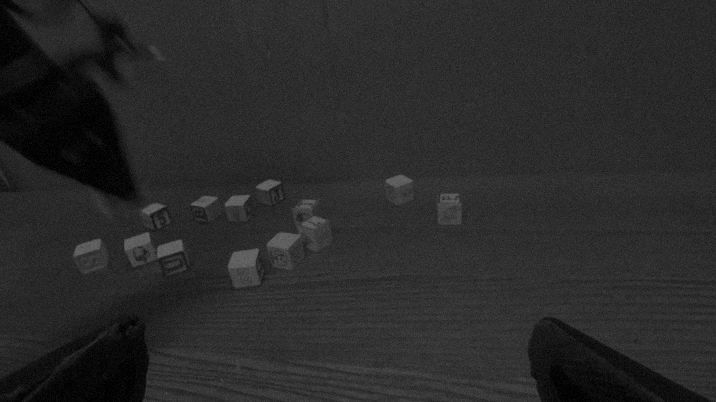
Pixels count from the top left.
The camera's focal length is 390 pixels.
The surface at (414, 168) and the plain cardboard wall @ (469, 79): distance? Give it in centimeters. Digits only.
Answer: 15.8
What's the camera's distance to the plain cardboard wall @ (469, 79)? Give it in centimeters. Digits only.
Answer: 55.3
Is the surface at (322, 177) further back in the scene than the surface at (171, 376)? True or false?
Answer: True.
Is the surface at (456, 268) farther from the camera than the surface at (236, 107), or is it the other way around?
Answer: surface at (236, 107)
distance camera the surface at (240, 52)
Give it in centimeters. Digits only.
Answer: 60.0
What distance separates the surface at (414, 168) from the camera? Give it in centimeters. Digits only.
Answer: 62.9
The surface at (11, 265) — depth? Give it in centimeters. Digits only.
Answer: 52.6
